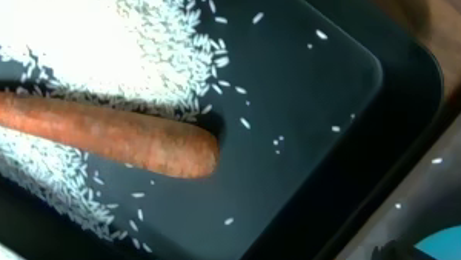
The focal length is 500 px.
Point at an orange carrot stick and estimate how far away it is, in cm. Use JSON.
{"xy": [92, 128], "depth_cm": 24.1}
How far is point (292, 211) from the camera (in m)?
0.268
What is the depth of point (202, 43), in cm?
25.3
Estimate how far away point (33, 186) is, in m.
0.267
